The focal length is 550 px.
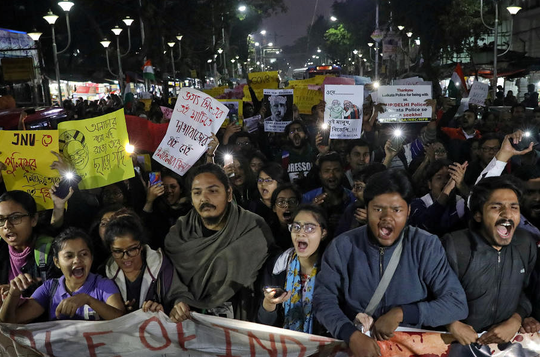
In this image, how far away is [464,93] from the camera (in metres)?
13.3

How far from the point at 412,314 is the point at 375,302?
201 mm

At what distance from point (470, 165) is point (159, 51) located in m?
31.4

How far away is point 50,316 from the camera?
3.26 m

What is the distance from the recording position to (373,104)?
323 inches

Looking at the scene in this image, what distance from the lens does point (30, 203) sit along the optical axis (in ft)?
12.5

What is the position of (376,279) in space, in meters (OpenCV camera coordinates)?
(0.56, 0.53, 2.81)

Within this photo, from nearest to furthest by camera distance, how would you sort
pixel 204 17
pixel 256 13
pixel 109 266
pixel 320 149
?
pixel 109 266
pixel 320 149
pixel 204 17
pixel 256 13

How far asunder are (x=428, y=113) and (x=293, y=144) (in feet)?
7.13

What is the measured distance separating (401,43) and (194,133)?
35.6 m

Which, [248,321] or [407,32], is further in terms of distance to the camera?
[407,32]

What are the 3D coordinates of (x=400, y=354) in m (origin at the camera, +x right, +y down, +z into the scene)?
(0.69, 0.94, 2.84)

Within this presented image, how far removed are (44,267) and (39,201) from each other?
4.36 feet

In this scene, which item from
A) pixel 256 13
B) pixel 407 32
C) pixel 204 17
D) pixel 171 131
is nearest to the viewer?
pixel 171 131

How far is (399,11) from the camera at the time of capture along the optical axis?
2973 cm

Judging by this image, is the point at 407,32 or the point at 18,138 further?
the point at 407,32

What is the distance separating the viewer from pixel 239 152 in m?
6.08

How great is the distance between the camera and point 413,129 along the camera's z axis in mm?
9022

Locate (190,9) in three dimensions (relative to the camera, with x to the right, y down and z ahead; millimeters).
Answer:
(-5371, -11450, 38110)

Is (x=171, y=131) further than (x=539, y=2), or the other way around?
(x=539, y=2)

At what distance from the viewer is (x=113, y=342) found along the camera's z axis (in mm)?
3048

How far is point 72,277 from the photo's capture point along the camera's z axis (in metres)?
3.22

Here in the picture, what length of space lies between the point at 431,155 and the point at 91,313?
380 centimetres
